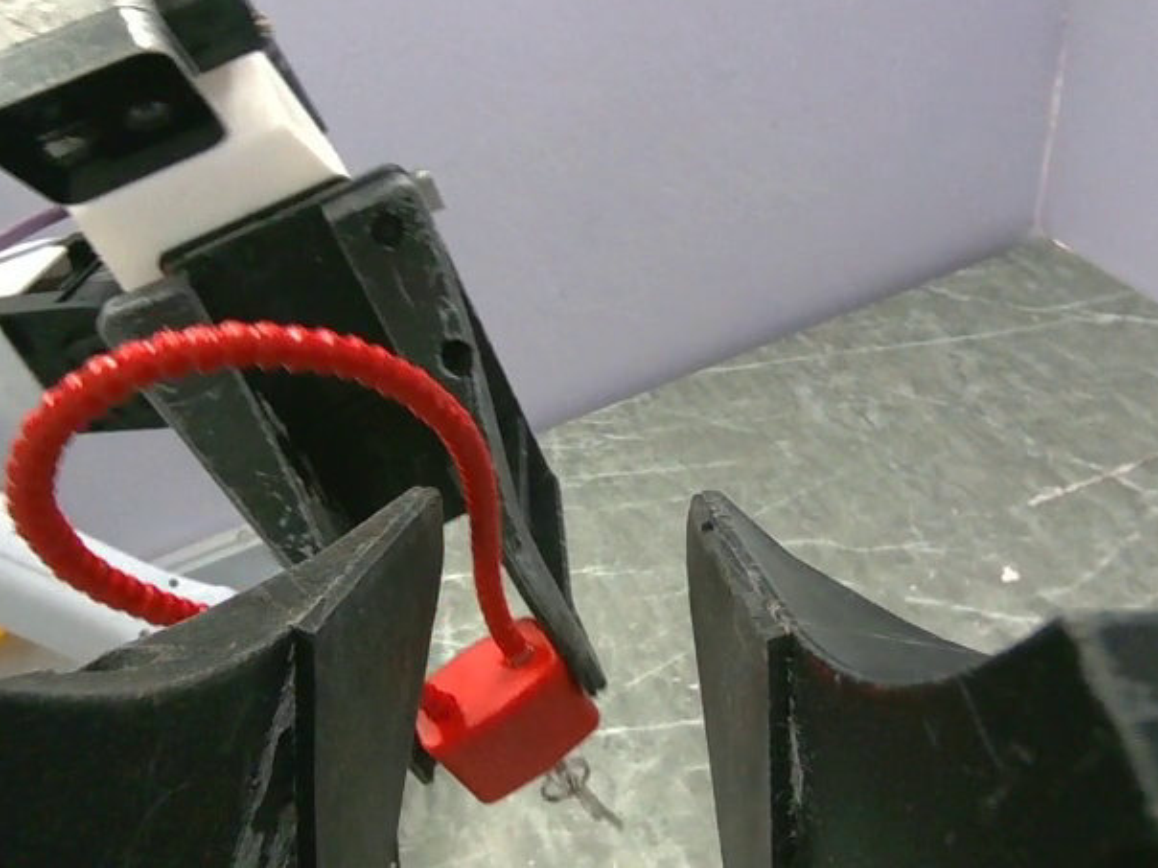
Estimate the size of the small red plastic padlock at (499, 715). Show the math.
True size ≈ 3.2 cm
Endpoints: (437, 760), (565, 669)
Size in the image = √((565 − 437)² + (760 − 669)²) = 157 px
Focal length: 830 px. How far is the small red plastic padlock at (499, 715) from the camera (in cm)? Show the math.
Depth = focal length × true size / size in the image = 830 × 3.2 / 157 = 16.9 cm
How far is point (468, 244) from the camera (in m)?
0.698
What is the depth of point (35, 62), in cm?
15.1
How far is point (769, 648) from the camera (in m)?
0.076
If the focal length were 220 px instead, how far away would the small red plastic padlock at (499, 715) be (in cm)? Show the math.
Depth = focal length × true size / size in the image = 220 × 3.2 / 157 = 4.5 cm
